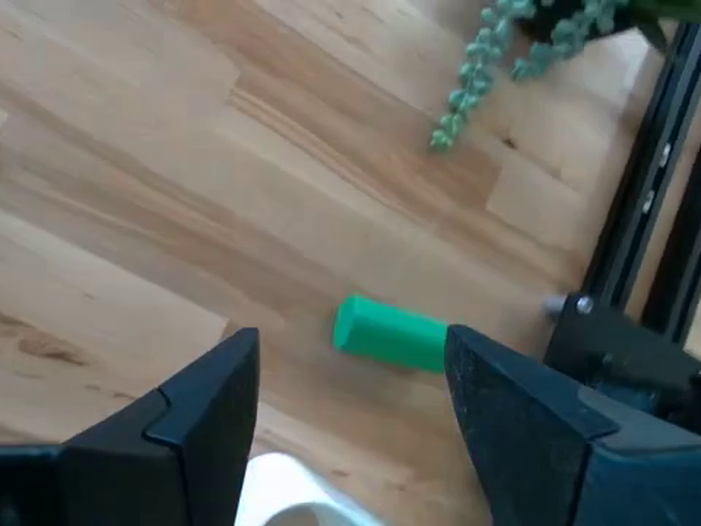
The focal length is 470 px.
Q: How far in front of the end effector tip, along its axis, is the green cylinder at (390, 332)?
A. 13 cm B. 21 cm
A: A
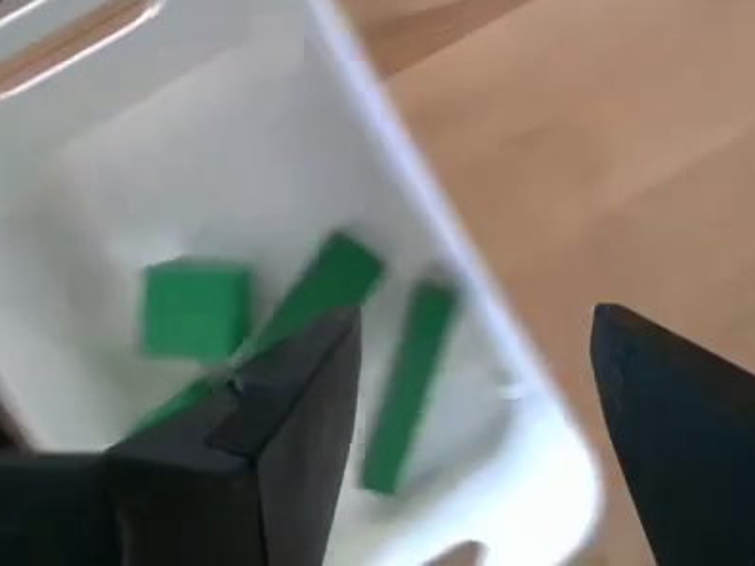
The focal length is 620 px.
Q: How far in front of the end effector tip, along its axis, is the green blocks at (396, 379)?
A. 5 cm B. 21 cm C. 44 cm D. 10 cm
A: D
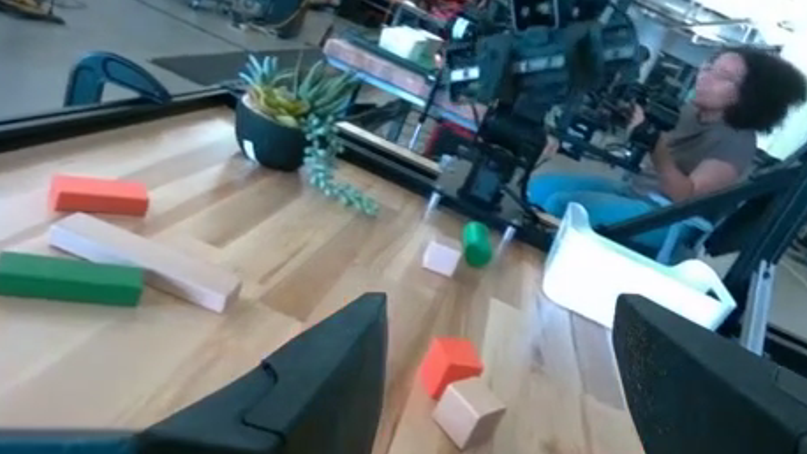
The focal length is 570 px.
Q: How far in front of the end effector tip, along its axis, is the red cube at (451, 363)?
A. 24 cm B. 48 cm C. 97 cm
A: A
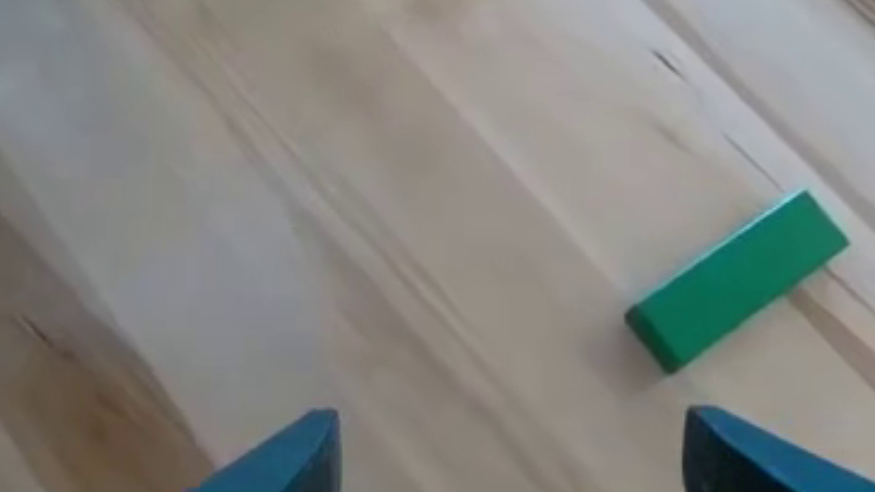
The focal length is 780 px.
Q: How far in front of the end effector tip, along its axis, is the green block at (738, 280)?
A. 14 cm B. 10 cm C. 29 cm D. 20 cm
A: A
